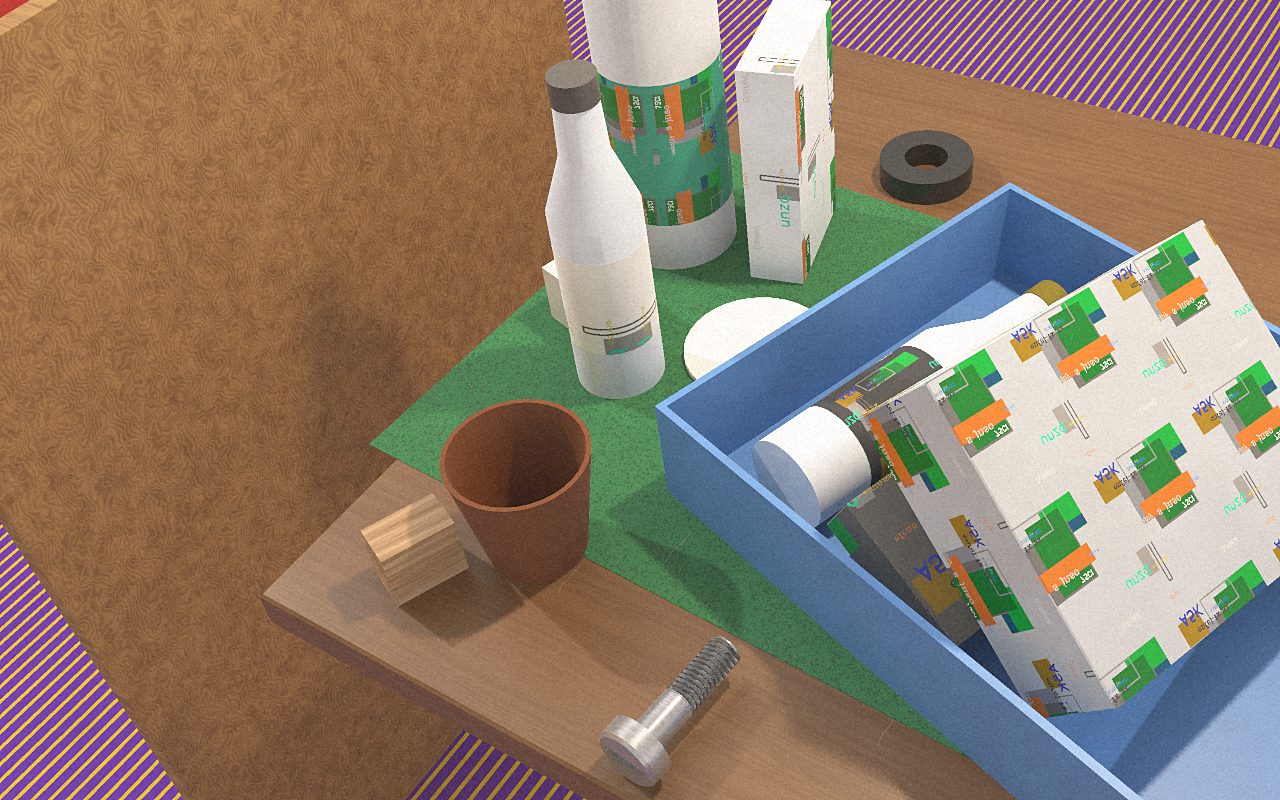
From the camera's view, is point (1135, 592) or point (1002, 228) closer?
point (1135, 592)

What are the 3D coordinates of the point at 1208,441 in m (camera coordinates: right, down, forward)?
(0.288, 0.021, 0.723)

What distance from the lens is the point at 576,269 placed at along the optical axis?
0.875m

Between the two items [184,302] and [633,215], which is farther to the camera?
[184,302]

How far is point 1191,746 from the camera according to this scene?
2.355 feet

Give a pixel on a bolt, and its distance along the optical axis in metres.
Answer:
(666, 715), 0.738 metres

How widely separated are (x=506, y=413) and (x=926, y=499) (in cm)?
26.5

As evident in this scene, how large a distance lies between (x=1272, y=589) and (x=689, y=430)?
331 millimetres

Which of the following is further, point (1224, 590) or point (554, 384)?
point (554, 384)

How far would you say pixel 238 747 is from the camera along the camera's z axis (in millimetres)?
1360

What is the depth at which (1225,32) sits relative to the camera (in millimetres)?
2574

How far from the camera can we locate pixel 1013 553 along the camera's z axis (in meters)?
0.667

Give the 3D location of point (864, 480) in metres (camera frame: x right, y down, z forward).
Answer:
(0.130, 0.047, 0.827)

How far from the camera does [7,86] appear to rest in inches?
36.69

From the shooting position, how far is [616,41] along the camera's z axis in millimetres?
914

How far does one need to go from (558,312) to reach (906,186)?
0.276 meters

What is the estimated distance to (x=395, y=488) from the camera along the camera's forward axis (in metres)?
0.915

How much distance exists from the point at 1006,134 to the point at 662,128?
1.028 ft

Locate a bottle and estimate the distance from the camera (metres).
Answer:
(600, 244), 0.857 metres
